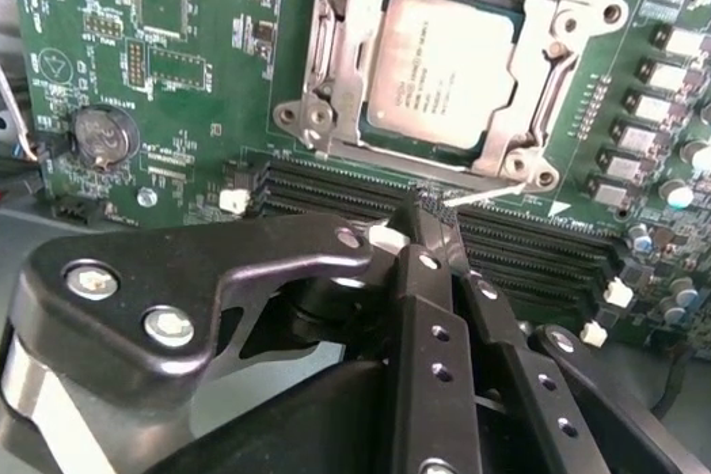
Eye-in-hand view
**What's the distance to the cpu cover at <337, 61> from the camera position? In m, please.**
0.171m

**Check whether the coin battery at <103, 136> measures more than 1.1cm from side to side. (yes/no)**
Yes

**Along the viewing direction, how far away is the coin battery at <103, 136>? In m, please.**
0.196m

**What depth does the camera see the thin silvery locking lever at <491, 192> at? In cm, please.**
19.4cm

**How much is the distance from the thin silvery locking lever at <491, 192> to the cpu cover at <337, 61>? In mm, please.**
70mm

